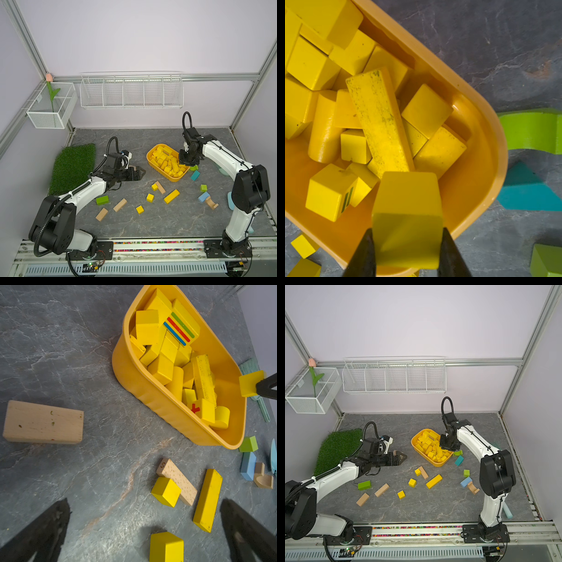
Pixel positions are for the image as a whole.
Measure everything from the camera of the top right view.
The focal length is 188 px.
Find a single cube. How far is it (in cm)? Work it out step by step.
Pixel: (407, 200)
Edge pixels: (372, 220), (442, 220)
Size in the image = 442 − 372 = 70 px
Physical size ≈ 3.1 cm
Depth = focal length × physical size / size in the image = 188 × 3.1 / 70 = 8.3 cm
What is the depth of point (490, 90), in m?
0.162
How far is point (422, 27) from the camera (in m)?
0.161
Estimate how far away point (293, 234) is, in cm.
25.7
